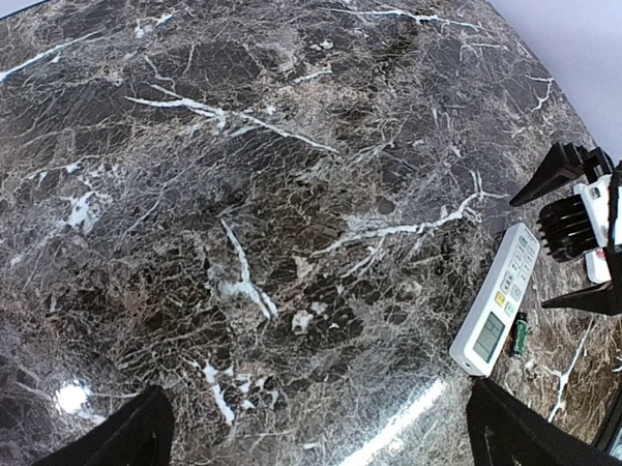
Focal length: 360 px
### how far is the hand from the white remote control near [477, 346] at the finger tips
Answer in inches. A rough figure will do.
approximately 8 in

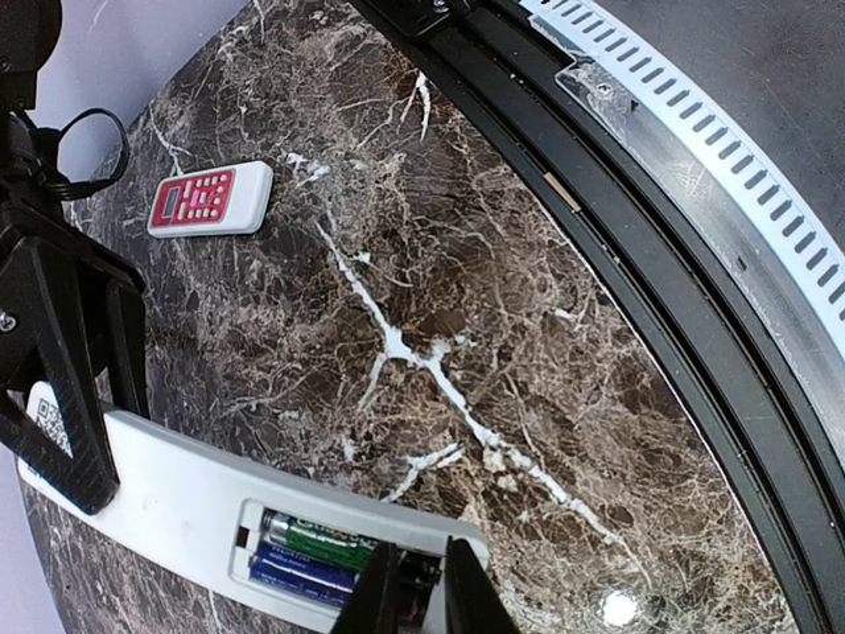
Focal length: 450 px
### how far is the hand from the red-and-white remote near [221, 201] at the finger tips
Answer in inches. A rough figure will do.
approximately 12 in

